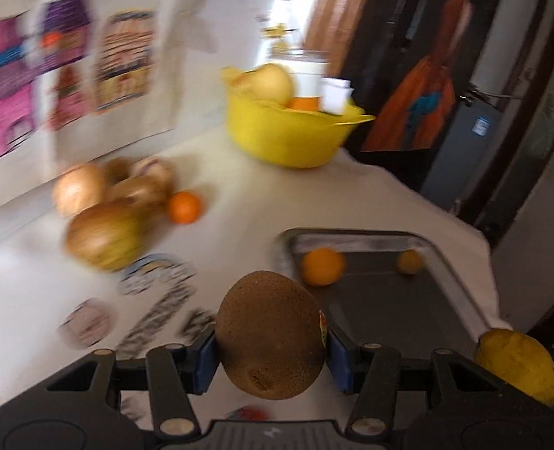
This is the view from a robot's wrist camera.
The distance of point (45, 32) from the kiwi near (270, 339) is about 10.5 inches.
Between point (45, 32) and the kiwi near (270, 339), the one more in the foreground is the kiwi near (270, 339).
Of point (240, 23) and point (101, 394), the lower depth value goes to point (101, 394).
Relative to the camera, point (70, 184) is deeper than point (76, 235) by 1.5 inches.
